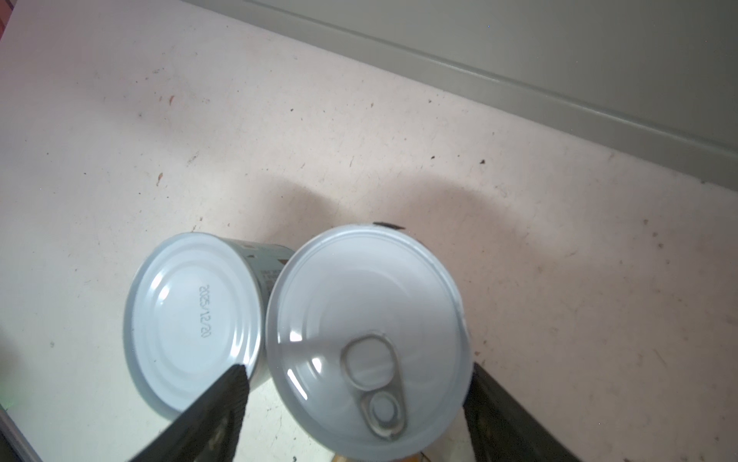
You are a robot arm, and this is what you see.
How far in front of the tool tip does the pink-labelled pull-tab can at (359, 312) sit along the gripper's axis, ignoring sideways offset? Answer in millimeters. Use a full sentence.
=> Measured along the approach axis, the fingertips are short of the pink-labelled pull-tab can at (359, 312) by 10 millimeters.
